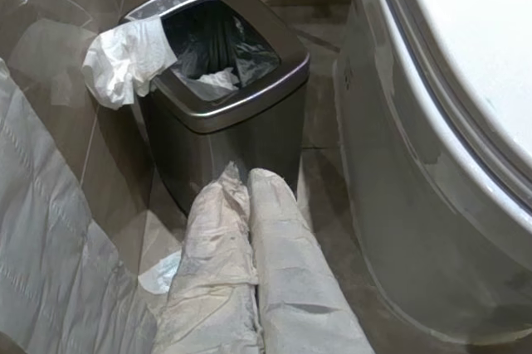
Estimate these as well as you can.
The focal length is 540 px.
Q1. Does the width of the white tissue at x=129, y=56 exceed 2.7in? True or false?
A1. true

